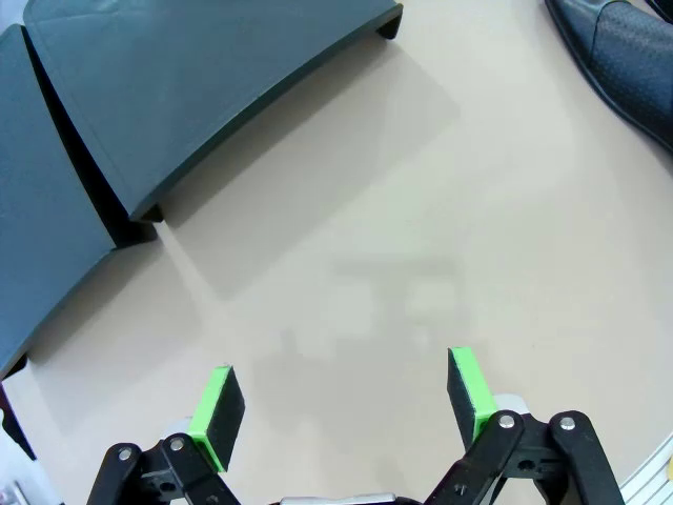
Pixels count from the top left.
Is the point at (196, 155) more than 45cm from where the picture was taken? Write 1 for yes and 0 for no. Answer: 0
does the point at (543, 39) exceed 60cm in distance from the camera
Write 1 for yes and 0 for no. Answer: 0
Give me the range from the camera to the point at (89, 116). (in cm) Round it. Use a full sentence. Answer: In this image, the depth of the point at (89, 116) is roughly 20cm.
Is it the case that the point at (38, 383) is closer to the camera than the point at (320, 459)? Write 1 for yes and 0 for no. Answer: 0
